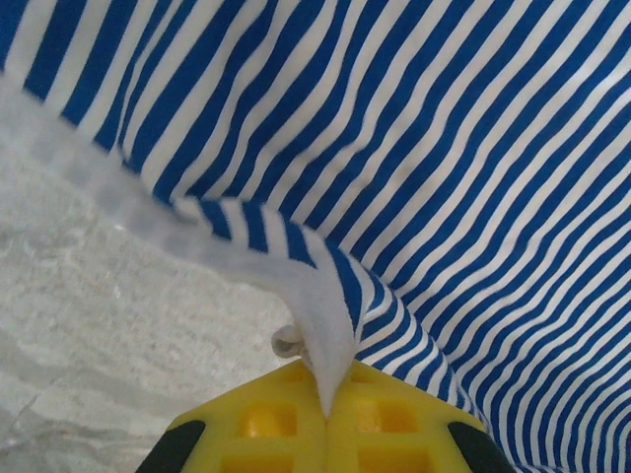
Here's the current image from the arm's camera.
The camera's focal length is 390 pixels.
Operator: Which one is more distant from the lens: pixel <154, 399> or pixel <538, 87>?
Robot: Pixel <154, 399>
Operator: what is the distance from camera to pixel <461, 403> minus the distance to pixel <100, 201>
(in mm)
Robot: Around 45 mm
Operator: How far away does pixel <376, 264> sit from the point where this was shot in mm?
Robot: Around 137 mm
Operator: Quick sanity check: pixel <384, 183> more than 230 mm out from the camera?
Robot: No
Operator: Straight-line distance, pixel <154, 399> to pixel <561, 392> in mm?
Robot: Around 176 mm
